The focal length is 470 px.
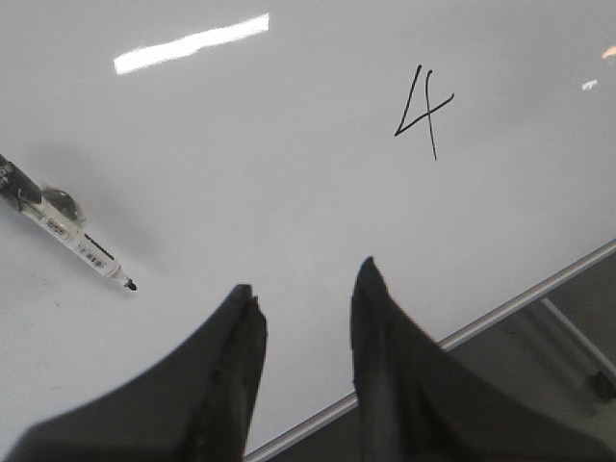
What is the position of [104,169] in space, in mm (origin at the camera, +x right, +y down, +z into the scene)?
(-149, -30, 348)

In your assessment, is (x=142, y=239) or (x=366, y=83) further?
(x=366, y=83)

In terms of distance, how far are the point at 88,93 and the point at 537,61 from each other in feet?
1.375

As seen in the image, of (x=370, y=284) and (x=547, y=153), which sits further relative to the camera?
(x=547, y=153)

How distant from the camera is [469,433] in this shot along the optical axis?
0.184 ft

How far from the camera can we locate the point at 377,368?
88mm

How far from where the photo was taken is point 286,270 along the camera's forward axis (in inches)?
16.66

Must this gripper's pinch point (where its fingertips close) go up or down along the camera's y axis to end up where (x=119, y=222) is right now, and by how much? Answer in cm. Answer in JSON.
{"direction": "up", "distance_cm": 2.4}

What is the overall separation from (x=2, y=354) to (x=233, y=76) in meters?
0.266

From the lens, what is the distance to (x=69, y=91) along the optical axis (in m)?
0.329

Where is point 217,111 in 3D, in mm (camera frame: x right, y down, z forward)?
(-71, -78, 368)

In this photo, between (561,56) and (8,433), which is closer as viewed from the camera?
(8,433)

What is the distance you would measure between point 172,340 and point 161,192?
0.407 feet

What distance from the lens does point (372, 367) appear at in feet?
0.304

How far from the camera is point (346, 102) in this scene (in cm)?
41.1

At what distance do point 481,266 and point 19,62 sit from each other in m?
0.465

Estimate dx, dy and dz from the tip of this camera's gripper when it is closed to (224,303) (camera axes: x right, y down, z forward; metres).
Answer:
(-0.017, -0.014, -0.018)

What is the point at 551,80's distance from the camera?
0.498 meters

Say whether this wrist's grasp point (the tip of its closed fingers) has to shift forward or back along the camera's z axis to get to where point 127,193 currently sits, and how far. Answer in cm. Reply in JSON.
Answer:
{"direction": "forward", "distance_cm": 24.2}

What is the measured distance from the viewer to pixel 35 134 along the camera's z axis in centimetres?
32.8

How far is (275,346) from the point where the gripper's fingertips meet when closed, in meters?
0.337

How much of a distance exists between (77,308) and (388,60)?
12.75 inches

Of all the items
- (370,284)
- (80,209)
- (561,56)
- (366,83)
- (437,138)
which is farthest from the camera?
(561,56)

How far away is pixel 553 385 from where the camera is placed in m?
1.128

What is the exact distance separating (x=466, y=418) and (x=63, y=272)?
35.6 centimetres

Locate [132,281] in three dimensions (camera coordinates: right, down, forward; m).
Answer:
(-0.134, 0.053, 0.362)

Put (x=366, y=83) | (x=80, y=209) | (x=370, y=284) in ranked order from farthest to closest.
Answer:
(x=366, y=83), (x=80, y=209), (x=370, y=284)
